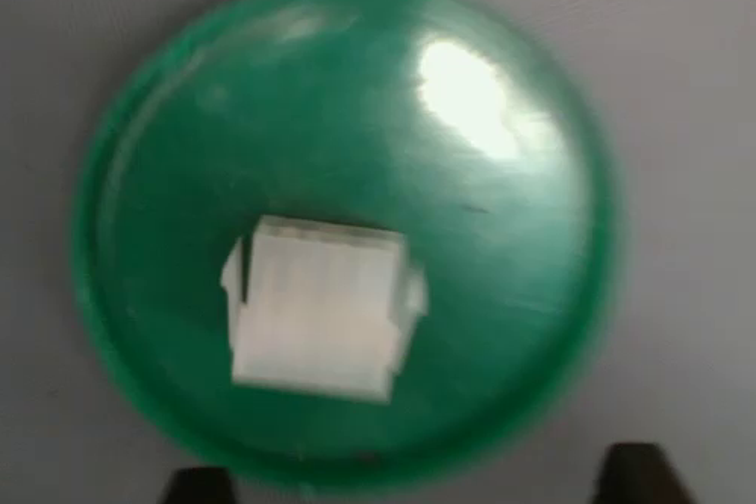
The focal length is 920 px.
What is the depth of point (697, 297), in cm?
17.7
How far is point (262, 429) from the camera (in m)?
0.176
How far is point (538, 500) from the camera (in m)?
0.186
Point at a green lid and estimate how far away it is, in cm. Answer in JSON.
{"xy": [496, 188], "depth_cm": 16.6}
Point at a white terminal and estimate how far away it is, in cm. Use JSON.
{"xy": [321, 309], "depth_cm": 15.5}
